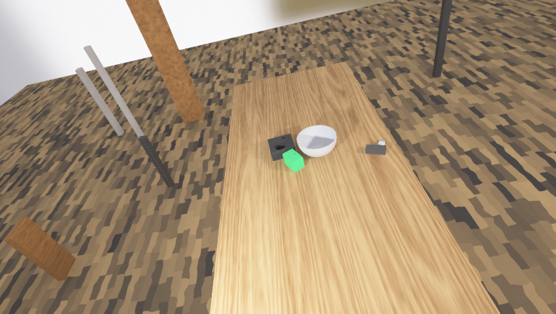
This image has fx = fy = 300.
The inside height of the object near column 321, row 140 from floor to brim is 2.3 inches.
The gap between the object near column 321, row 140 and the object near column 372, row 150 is 3.8 inches.
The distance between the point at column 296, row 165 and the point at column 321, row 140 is 6.1 inches.
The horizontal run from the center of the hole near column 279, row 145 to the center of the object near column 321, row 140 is 5.0 inches.
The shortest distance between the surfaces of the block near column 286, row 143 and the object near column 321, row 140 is 0.5 inches.
